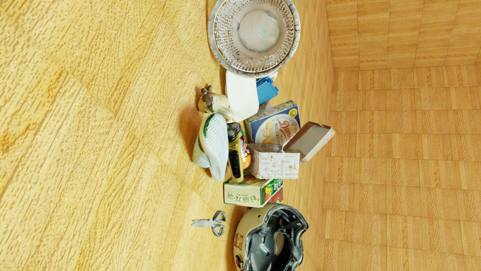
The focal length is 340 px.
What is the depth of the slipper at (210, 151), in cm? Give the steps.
Edges: (223, 117), (212, 177)
Physical size across the line of sight: about 14.3 cm
Apparent size = sqrt((223 - 212)^2 + (177 - 117)^2) = 61 px
Distance from the camera = focal length * physical size / apparent size = 340 * 14.3 / 61 = 79.7 cm
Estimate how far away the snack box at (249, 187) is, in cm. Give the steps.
Edges: (223, 185), (282, 194)
Physical size across the line of sight: about 18.3 cm
Apparent size = sqrt((282 - 223)^2 + (194 - 185)^2) = 60 px
Distance from the camera = focal length * physical size / apparent size = 340 * 18.3 / 60 = 103.7 cm
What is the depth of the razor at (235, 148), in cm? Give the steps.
Edges: (233, 122), (236, 182)
Physical size across the line of sight: about 16.0 cm
Apparent size = sqrt((236 - 233)^2 + (182 - 122)^2) = 60 px
Distance from the camera = focal length * physical size / apparent size = 340 * 16.0 / 60 = 90.7 cm
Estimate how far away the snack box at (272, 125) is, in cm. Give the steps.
Edges: (244, 123), (300, 123)
Physical size across the line of sight: about 18.7 cm
Apparent size = 300 - 244 = 56 px
Distance from the camera = focal length * physical size / apparent size = 340 * 18.7 / 56 = 113.5 cm
